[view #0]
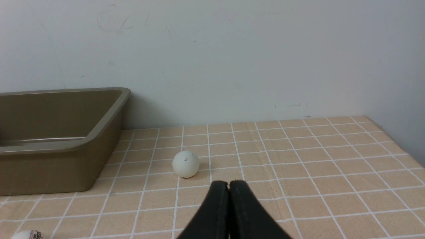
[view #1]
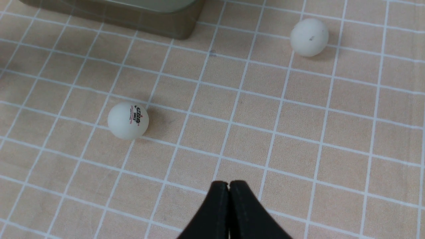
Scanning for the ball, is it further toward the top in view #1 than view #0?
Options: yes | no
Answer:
yes
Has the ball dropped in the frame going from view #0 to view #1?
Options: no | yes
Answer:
no
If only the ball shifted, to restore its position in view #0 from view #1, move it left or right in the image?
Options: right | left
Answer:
left
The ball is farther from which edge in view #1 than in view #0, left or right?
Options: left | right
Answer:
left
